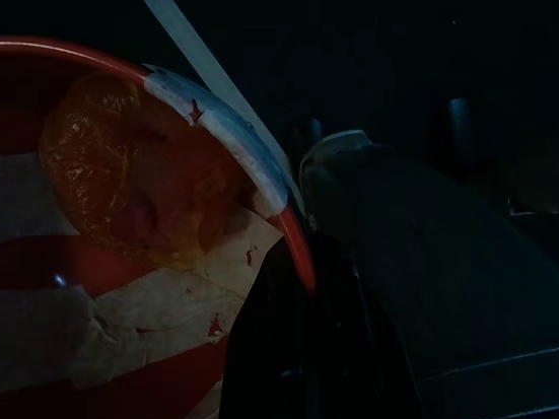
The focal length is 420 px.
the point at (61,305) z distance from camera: 0.141 m
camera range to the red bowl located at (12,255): 0.134 m
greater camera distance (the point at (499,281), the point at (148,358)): the point at (148,358)
